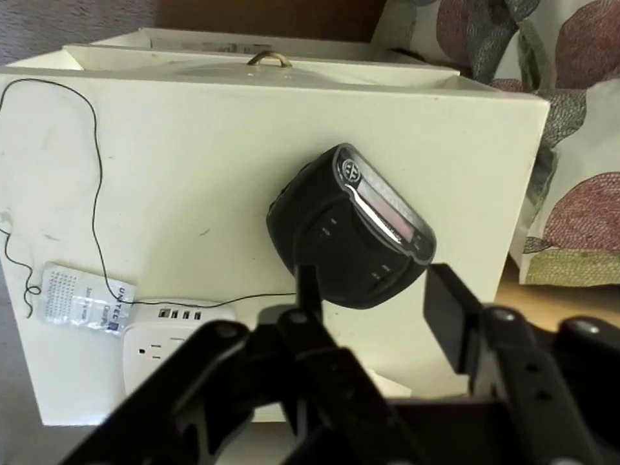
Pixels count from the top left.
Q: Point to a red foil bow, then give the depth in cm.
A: I can't spot any red foil bow.
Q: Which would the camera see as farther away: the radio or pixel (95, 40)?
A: Pixel (95, 40)
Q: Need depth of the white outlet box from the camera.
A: 40.6 centimetres
